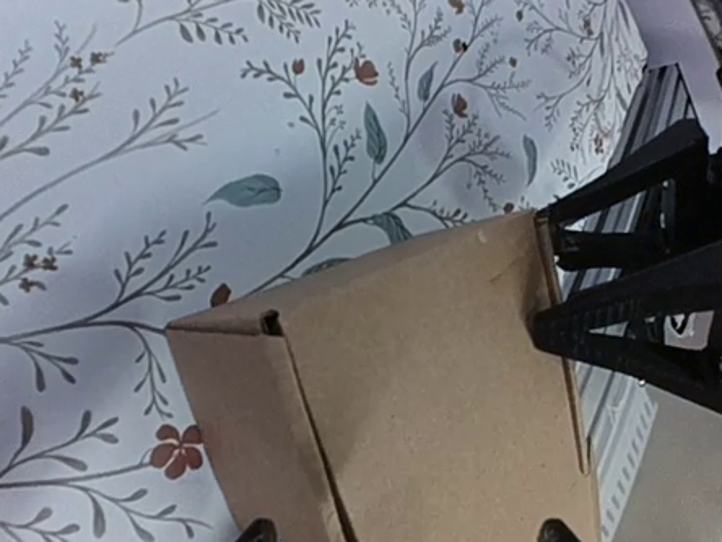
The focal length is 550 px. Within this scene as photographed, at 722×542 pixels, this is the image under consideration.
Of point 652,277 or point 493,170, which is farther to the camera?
point 493,170

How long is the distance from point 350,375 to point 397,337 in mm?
17

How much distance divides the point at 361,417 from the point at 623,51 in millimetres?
404

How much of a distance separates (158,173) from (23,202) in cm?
4.2

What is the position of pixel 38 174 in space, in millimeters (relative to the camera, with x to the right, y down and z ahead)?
(-89, -26, 133)

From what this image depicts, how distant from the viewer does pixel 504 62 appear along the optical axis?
274mm

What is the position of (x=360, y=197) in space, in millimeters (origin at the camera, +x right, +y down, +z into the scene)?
(0, -27, 206)

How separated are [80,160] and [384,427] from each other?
10.9 cm

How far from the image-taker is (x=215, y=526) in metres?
0.159

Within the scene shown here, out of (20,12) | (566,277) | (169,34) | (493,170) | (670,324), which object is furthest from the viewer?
(670,324)

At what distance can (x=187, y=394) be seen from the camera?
0.155m

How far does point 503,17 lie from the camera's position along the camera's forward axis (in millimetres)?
279

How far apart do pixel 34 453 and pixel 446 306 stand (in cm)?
11.9

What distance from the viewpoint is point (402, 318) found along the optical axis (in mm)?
133

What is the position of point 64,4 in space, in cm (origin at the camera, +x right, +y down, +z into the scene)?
(-9.0, -7.8, 13.7)

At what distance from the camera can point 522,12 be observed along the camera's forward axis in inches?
11.52

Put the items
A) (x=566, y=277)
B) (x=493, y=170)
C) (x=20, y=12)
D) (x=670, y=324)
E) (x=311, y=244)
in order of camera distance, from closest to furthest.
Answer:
1. (x=20, y=12)
2. (x=311, y=244)
3. (x=493, y=170)
4. (x=566, y=277)
5. (x=670, y=324)

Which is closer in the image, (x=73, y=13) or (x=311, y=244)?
(x=73, y=13)

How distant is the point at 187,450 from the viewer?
157 mm

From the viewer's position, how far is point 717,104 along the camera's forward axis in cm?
49.2

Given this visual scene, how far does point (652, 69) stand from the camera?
48.6 cm

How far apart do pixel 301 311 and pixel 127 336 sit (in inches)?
2.54
